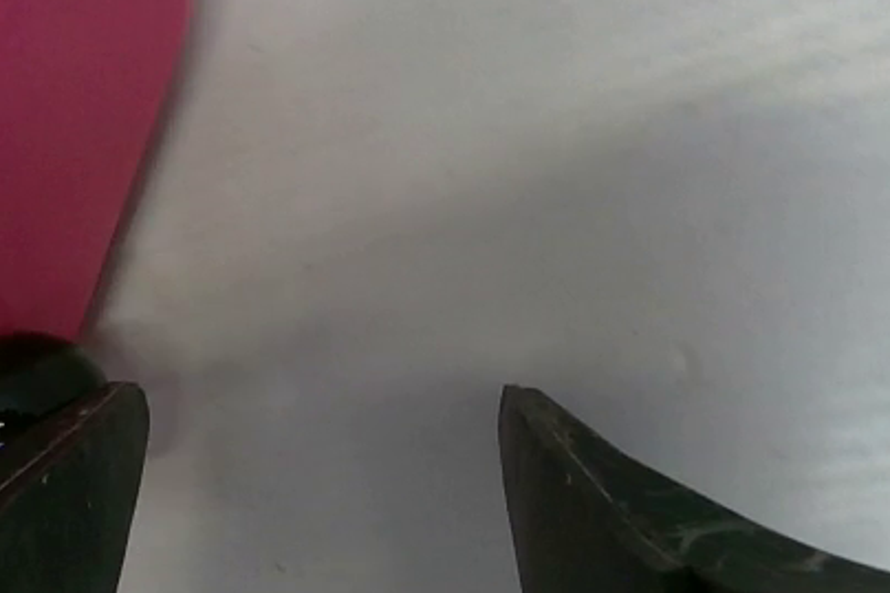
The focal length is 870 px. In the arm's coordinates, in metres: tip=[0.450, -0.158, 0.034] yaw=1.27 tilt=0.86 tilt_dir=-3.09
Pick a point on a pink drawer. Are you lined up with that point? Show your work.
Pink drawer: pixel (25, 146)
Spot straight below the gripper: (352, 390)
Gap right in the image: about -0.040 m
Gap up in the image: about 0.043 m
Image right, in the arm's axes = (cos(yaw), sin(yaw)) = (cos(1.27), sin(1.27)) = (0.296, 0.955)
Image up, in the arm's axes = (-sin(yaw), cos(yaw)) = (-0.955, 0.296)
Move = gap right * image right + gap up * image up = -0.040 * (0.296, 0.955) + 0.043 * (-0.955, 0.296) = (-0.053, -0.025) m
Goal = tip + move = (0.450, -0.158) + (-0.053, -0.025) = (0.397, -0.183) m
Distance to move = sqrt((-0.053)^2 + (-0.025)^2) = 0.059 m
Lined up (within 0.02 m)? 0.059 >= 0.02, so no
